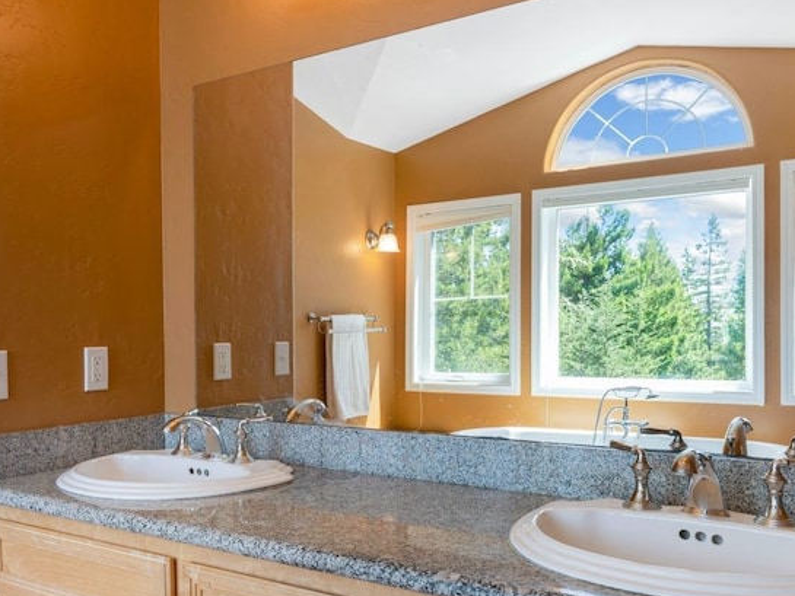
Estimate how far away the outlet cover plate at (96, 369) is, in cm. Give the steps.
Edge pixels: (95, 346), (96, 391)
Real span ≈ 12.3 cm
Span in pixels = √((96 - 95)² + (391 - 346)²) = 45 px
Focal length ≈ 680 px
Depth = focal length × real span / span in pixels = 680 × 12.3 / 45 = 185.9 cm
